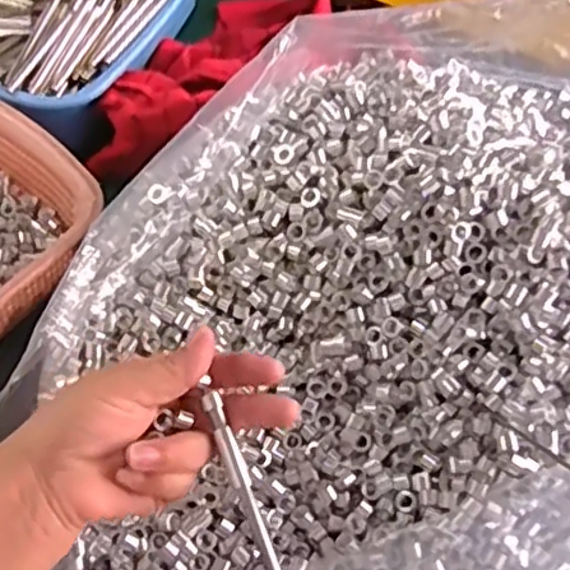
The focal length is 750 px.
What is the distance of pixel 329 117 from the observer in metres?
0.513

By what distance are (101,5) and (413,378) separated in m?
0.399

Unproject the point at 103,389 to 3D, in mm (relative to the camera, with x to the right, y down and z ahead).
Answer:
(-91, 53, 366)

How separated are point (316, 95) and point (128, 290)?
0.183m

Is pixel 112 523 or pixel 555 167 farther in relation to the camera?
pixel 555 167

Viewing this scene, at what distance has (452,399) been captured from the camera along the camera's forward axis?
444 millimetres

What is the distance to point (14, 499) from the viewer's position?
35.0 cm

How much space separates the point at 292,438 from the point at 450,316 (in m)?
0.120

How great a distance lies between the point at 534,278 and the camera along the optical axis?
0.449 meters

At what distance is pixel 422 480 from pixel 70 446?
8.01 inches

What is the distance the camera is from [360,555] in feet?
1.348

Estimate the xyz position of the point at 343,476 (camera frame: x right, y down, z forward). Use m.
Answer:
(0.034, 0.114, 0.439)

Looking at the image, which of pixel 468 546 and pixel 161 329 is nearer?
pixel 468 546

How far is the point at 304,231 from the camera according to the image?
47.8 cm

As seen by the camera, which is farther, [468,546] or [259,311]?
[259,311]

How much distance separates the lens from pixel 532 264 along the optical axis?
0.452 m

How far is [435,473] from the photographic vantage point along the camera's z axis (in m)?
0.440

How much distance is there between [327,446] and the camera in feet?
1.505

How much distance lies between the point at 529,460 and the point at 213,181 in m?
0.252

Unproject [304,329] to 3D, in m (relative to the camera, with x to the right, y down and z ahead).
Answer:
(0.011, 0.030, 0.478)

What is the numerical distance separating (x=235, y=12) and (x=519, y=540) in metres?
0.559
